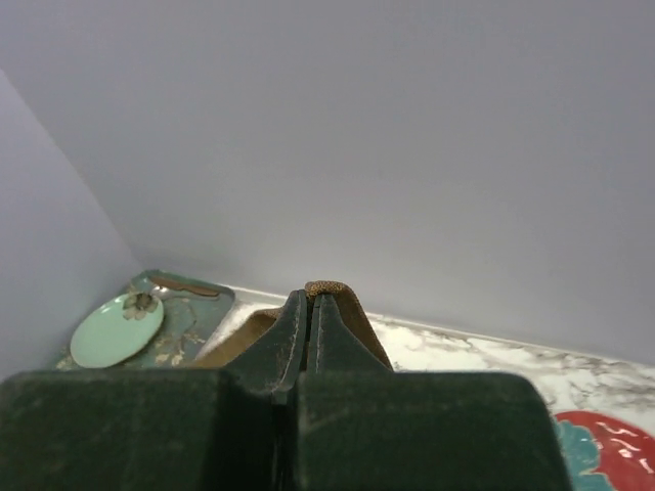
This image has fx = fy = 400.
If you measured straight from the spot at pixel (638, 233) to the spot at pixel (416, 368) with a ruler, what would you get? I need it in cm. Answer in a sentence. It comes to 38.1 centimetres.
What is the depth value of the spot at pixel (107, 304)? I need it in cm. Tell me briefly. Maybe 90.8 centimetres.
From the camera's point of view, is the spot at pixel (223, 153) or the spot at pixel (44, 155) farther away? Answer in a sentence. The spot at pixel (44, 155) lies farther out.
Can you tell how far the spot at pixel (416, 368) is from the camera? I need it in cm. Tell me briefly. Roughly 69.1 centimetres from the viewpoint.
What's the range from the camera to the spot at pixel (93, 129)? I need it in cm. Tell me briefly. Somewhere near 72.6 centimetres.
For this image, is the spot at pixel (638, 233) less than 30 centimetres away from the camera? no
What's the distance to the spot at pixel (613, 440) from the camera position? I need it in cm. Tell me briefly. Around 54.3 centimetres.
